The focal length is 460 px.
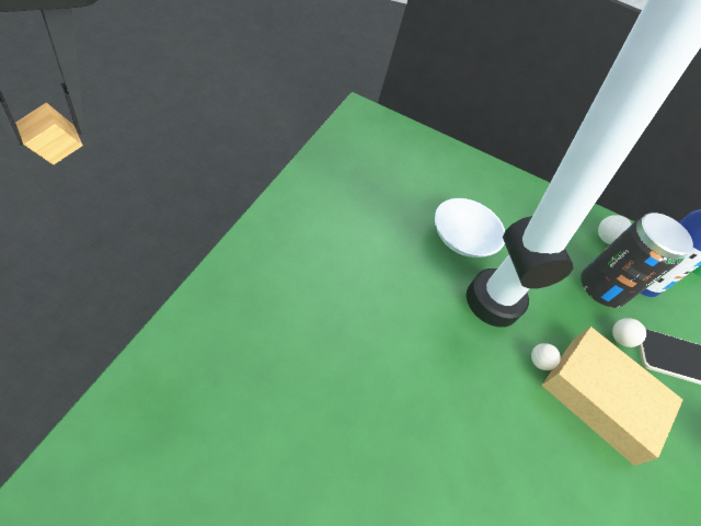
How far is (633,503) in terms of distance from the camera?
1.827ft

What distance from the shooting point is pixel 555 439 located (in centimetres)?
58.5

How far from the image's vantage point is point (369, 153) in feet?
2.743

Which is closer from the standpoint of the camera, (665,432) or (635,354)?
(665,432)

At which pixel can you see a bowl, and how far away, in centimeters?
[469, 228], 77.0 centimeters

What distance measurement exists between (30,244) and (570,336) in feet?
4.440

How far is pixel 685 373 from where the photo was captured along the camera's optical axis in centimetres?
67.9

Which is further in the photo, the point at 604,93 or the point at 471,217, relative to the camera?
the point at 471,217

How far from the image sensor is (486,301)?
0.647 metres

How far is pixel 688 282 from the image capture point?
810 mm

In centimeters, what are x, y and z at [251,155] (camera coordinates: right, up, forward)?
(-35.6, 38.7, 164.9)

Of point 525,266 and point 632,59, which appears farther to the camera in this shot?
point 525,266

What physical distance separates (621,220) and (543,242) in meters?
0.348

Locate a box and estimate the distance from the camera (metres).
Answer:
(615, 397), 0.589 metres

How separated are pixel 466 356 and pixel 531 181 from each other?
430 millimetres

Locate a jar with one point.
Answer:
(636, 260)

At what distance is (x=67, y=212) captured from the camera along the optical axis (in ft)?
4.439

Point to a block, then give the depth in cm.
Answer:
(48,134), 34.0 cm

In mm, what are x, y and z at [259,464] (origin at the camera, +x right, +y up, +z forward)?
(-99, -218, 498)

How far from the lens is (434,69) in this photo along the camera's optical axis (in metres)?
1.147

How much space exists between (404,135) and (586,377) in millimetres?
532
